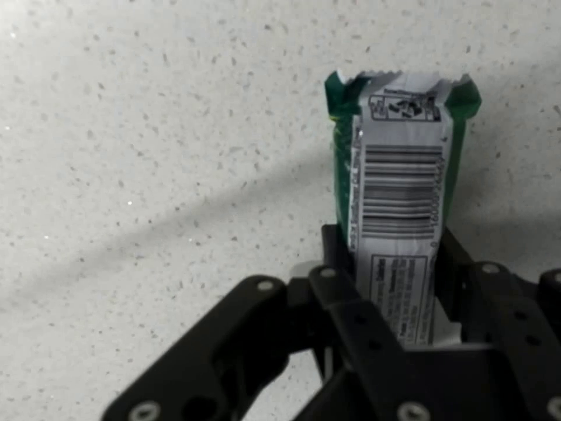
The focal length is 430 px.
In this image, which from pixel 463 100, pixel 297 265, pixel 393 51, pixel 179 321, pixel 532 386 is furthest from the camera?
pixel 179 321

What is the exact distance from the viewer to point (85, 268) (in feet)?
0.709

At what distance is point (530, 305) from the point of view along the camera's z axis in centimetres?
9.7

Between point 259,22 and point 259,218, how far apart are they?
8.5 centimetres

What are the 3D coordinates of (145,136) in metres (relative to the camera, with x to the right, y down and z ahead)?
(-0.059, -0.033, 0.191)

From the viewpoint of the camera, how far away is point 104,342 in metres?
0.231

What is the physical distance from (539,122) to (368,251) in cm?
10.4

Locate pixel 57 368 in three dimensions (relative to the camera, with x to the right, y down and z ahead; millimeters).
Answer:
(-119, 85, 239)

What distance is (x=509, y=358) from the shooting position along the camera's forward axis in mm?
81

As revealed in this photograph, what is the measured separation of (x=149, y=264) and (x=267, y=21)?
0.125 meters

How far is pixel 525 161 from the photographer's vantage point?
0.186 m

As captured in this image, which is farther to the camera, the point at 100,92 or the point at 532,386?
the point at 100,92

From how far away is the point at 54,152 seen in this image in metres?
0.196

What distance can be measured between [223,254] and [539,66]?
0.163 metres

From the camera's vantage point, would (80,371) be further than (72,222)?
Yes

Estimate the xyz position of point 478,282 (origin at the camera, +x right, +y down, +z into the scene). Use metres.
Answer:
(0.054, 0.020, 0.113)

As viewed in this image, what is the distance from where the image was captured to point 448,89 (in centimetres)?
13.0

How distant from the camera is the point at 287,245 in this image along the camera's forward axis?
20.7 centimetres

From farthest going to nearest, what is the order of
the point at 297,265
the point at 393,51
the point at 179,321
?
the point at 179,321 > the point at 297,265 > the point at 393,51

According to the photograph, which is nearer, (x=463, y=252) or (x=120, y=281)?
(x=463, y=252)

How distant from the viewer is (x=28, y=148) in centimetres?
19.6

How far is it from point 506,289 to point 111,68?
169 mm

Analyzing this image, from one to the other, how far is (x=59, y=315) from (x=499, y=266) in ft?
0.685
